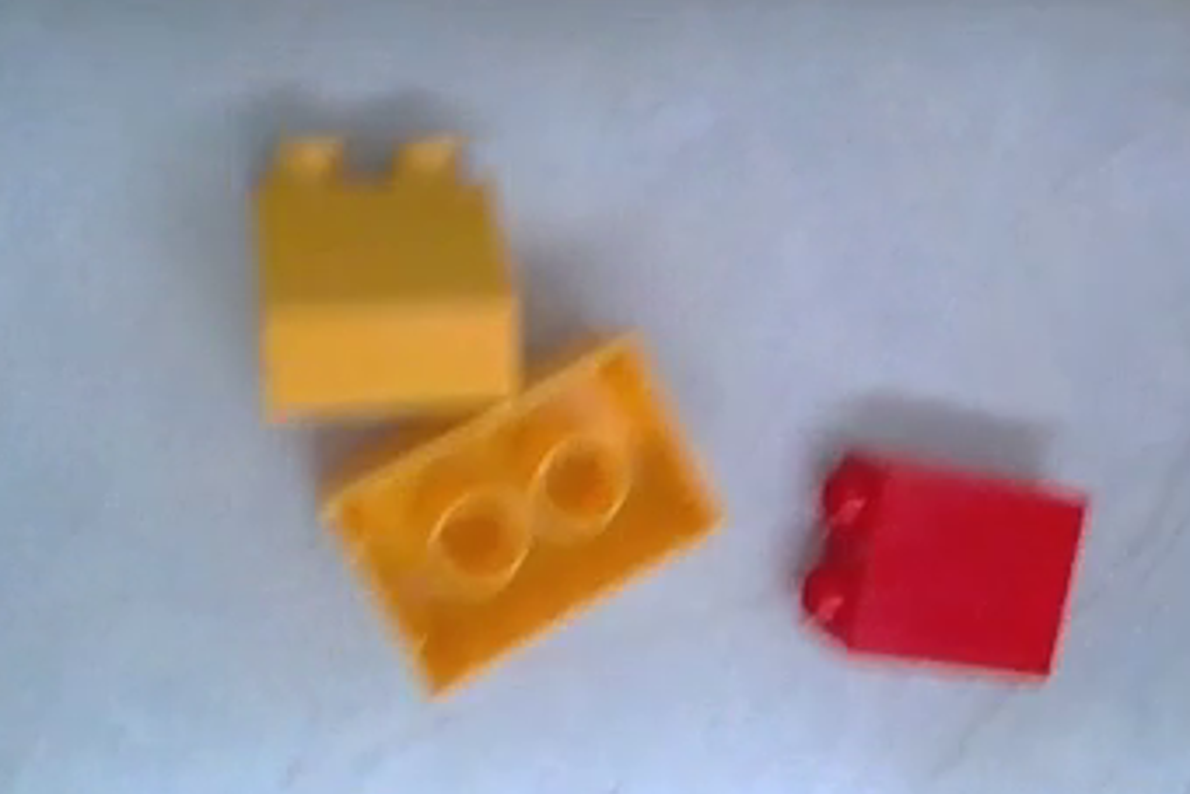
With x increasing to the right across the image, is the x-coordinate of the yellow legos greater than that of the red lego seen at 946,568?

no

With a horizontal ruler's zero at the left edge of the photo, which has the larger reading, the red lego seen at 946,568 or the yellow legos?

the red lego

